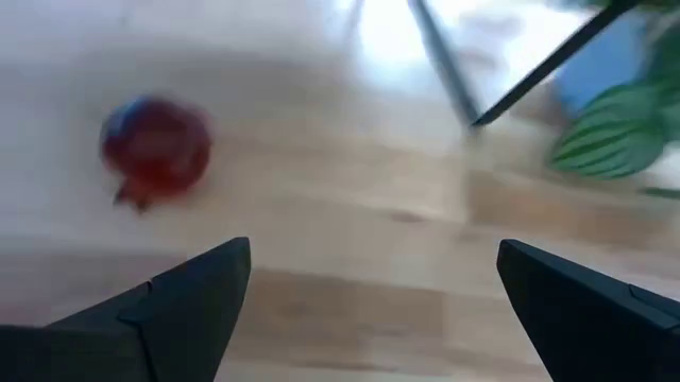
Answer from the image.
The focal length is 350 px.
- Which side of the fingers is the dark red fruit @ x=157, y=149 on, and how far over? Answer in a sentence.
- The sideways correction needed to align the end effector with the dark red fruit @ x=157, y=149 is 9 cm to the left.
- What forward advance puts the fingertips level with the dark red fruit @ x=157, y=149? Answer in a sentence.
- Along where the gripper points, the separation between its tips and the dark red fruit @ x=157, y=149 is 5 cm.
